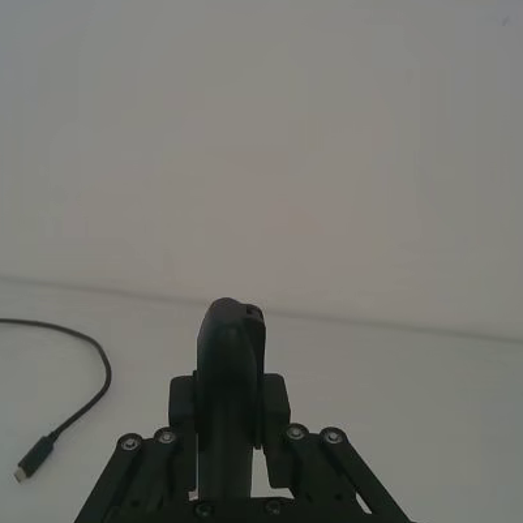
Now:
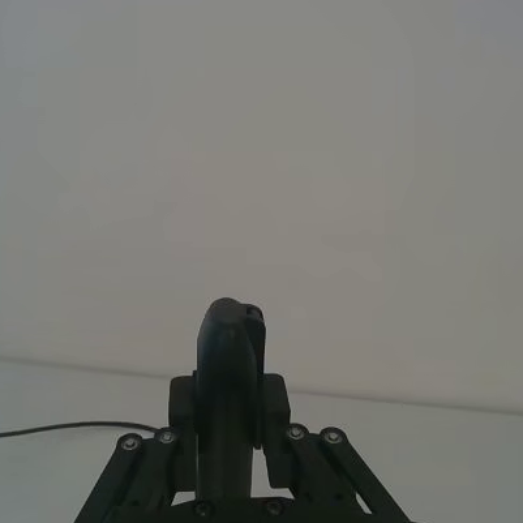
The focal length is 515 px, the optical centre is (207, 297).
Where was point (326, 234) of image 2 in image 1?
[238, 143]
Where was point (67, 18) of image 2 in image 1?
out of view
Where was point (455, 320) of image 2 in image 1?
[342, 235]
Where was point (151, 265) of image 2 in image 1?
[62, 161]
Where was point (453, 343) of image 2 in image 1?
[338, 258]
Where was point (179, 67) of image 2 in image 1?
out of view
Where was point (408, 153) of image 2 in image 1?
[320, 71]
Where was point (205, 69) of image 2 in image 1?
out of view
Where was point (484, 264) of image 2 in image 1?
[372, 184]
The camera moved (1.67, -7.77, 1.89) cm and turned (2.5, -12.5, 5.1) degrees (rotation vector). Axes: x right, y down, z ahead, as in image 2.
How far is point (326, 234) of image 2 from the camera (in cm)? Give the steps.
Match in image 1: (238, 143)
Lens distortion: small
With the camera's turn undone = (238, 143) rotated by (-2.5, 12.5, -5.1) degrees = (339, 155)
Shift in y = 155 - 234 = -79 px
Pixels from centre = 155 - 297 = -142 px
Depth = (focal length * move down - pixels from centre * move ahead) / shift = (515 * (-7.77) - (-142) * 1.89) / (-79) = (-4001.55 - (-268.38)) / (-79) = -3733.17 / (-79) = 47.3 cm
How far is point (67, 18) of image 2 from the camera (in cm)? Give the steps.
Match in image 1: out of view, so can't triangulate
Estimated depth ≈ 47.4 cm
